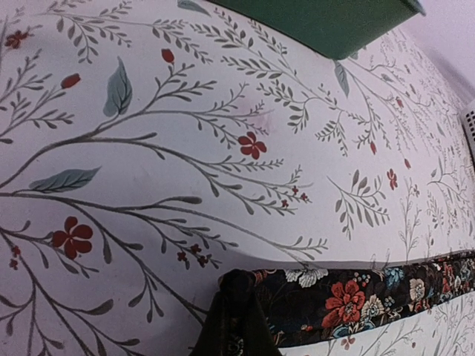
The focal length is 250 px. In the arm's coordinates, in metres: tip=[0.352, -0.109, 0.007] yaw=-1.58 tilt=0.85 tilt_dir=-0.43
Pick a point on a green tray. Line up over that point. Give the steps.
Green tray: at (335, 27)
Where the gripper would land: (230, 300)
Gap right in the picture ≈ 0.062 m
Gap up in the picture ≈ 0.159 m
Picture right, in the arm's axes = (cos(yaw), sin(yaw)) = (cos(-1.58), sin(-1.58)) = (-0.009, -1.000)
Picture up, in the arm's axes = (-sin(yaw), cos(yaw)) = (1.000, -0.009)
Move = gap right * picture right + gap up * picture up = 0.062 * (-0.009, -1.000) + 0.159 * (1.000, -0.009) = (0.158, -0.063) m
Goal = tip + move = (0.352, -0.109) + (0.158, -0.063) = (0.510, -0.172) m
Distance to move = sqrt(0.158^2 + (-0.063)^2) = 0.170 m
Lined up before the move (within 0.02 m)? 0.170 >= 0.02, so no
